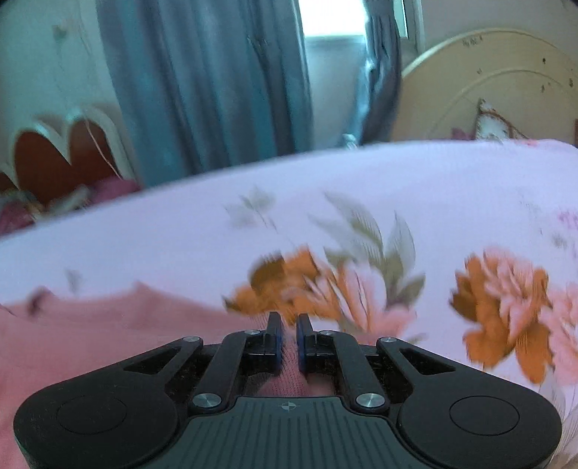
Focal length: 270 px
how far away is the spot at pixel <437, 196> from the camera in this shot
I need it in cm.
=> about 25.5 cm
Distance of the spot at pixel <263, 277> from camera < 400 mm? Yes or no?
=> yes
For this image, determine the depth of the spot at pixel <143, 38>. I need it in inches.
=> about 32.7 in
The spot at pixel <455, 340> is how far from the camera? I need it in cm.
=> about 14.1 cm
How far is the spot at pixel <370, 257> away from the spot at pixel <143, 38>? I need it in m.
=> about 1.235 m
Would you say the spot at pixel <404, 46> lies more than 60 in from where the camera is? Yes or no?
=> no
